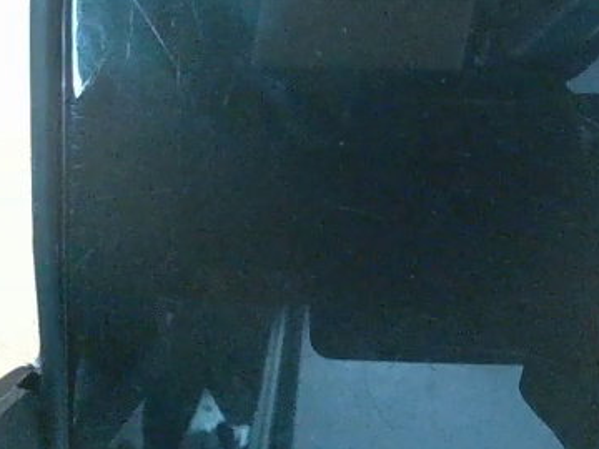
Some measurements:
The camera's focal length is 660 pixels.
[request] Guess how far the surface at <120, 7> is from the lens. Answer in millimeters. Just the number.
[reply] 64
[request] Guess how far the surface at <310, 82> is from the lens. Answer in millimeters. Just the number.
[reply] 67
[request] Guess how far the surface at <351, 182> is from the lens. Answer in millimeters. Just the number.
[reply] 72
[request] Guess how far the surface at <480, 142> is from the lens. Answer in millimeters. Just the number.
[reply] 69
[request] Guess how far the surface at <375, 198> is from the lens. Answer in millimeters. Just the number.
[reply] 73
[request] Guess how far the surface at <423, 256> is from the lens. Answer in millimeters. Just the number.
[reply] 76
